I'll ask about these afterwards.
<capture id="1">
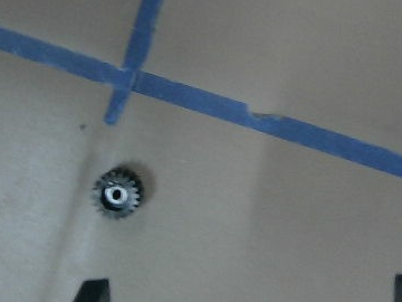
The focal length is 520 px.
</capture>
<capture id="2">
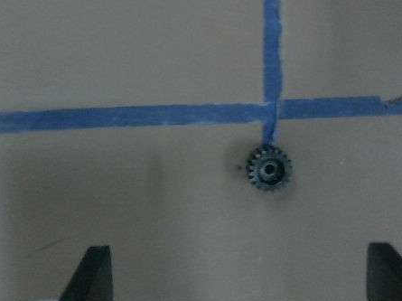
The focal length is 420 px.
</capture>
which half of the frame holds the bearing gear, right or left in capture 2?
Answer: Right
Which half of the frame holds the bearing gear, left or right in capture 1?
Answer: Left
